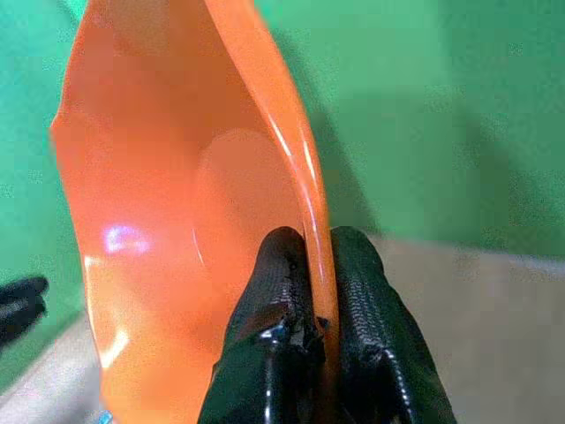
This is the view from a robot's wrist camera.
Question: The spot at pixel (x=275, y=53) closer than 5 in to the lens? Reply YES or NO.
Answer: YES

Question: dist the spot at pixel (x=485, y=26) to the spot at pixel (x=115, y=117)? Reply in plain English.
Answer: Around 7.2 in, point to point.

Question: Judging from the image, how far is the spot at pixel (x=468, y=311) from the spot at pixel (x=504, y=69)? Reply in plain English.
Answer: roughly 5.9 in

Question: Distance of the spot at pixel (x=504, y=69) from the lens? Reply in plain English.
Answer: Approximately 6.6 in.

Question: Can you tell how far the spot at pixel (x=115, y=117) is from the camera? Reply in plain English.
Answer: Close to 7.4 in.

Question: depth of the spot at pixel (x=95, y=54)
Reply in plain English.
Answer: 6.3 in, roughly.

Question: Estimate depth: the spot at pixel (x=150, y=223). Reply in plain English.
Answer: 8.4 in from the camera.

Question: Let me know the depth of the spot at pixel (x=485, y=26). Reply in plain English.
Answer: I'd estimate 6.3 in.

